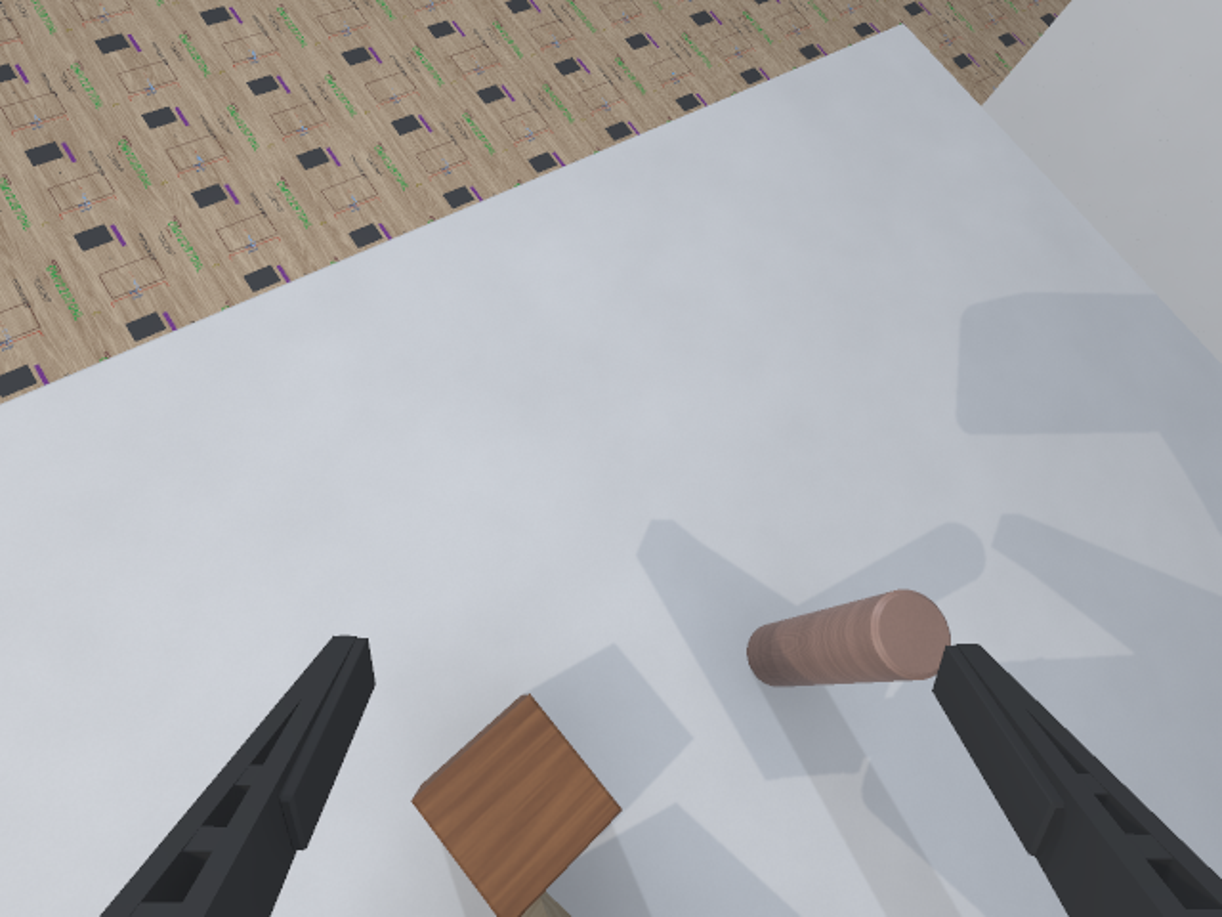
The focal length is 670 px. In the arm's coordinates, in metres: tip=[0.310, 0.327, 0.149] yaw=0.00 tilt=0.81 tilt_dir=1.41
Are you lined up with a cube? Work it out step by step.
Cube: at (516, 807)
Spot straight below the gripper: (574, 680)
Gap right in the picture: about -0.018 m
Gap up in the picture: about -0.029 m
Picture right, in the arm's axes = (cos(yaw), sin(yaw)) = (cos(0.00), sin(0.00)) = (1.000, 0.000)
Picture up, in the arm's axes = (-sin(yaw), cos(yaw)) = (0.000, 1.000)
Move = gap right * picture right + gap up * picture up = -0.018 * (1.000, 0.000) + (-0.029) * (0.000, 1.000) = (-0.018, -0.029) m
New position = tip + move = (0.310, 0.327) + (-0.018, -0.029) = (0.292, 0.298) m
Distance to move = sqrt((-0.018)^2 + (-0.029)^2) = 0.034 m
Lined up (within 0.02 m)? 0.034 >= 0.02, so no
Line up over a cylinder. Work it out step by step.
Cylinder: at (852, 642)
Spot straight below the gripper: (574, 680)
Gap right in the picture: about 0.054 m
Gap up in the picture: about 0.007 m
Picture right, in the arm's axes = (cos(yaw), sin(yaw)) = (cos(0.00), sin(0.00)) = (1.000, 0.000)
Picture up, in the arm's axes = (-sin(yaw), cos(yaw)) = (0.000, 1.000)
Move = gap right * picture right + gap up * picture up = 0.054 * (1.000, 0.000) + 0.007 * (0.000, 1.000) = (0.054, 0.007) m
New position = tip + move = (0.310, 0.327) + (0.054, 0.007) = (0.364, 0.334) m
Distance to move = sqrt(0.054^2 + 0.007^2) = 0.054 m
Lined up to begin with (within 0.02 m)? 0.054 >= 0.02, so no
